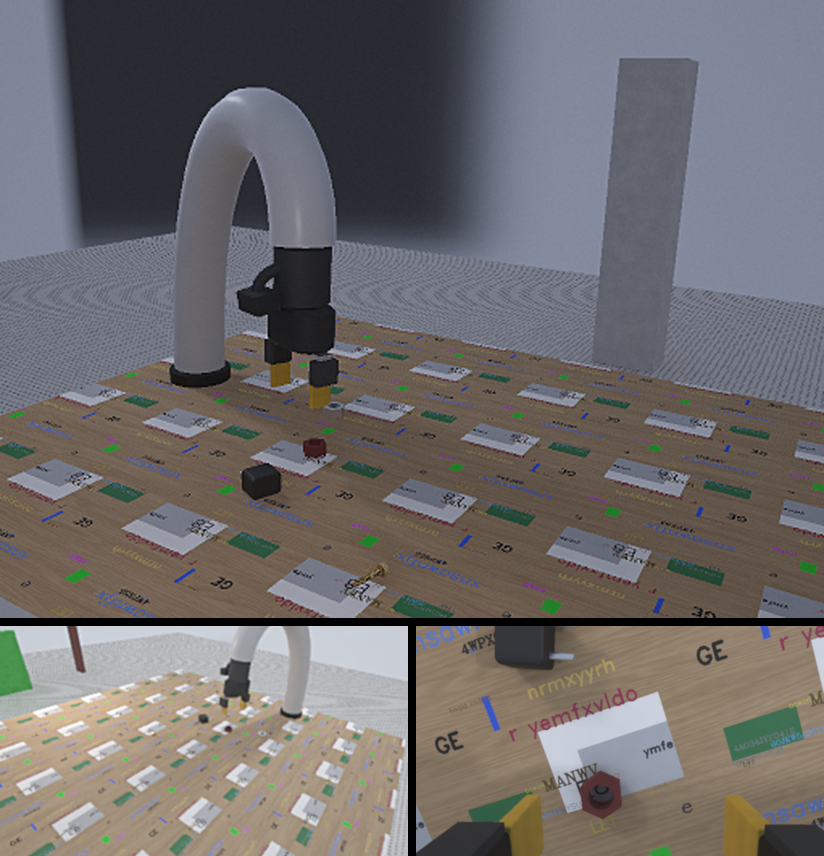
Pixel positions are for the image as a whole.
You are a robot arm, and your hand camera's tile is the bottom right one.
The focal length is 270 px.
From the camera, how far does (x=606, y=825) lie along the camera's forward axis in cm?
19.3

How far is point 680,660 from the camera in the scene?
0.578ft

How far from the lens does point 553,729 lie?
0.18 m

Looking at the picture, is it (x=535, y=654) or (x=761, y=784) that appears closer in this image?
(x=535, y=654)

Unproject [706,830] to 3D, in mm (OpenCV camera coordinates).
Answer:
(61, 63, 191)

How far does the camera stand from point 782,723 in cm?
18.0

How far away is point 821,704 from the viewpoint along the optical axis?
0.583ft

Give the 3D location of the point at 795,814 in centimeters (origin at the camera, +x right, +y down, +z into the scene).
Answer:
(12.1, 5.0, 18.8)

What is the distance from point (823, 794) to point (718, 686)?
0.10 m

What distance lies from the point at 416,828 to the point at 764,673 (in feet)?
0.86

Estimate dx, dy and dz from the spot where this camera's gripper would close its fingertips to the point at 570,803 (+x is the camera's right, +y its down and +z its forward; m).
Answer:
(-0.040, 0.009, 0.074)

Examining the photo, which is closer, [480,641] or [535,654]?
[535,654]

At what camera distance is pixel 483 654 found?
7.05 inches

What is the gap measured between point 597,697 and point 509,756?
73mm

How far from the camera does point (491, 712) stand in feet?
0.60

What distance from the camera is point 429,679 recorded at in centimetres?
18.2

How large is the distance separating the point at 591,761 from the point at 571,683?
0.05m

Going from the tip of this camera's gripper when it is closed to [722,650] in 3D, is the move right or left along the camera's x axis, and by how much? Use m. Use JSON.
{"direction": "right", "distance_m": 0.060}

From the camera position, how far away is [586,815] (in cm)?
19.2

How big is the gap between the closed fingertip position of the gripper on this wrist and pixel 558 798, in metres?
0.09

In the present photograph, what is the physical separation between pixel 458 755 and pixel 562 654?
10.3 centimetres

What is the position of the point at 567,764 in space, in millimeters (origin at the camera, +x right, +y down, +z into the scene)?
(-36, 16, 188)
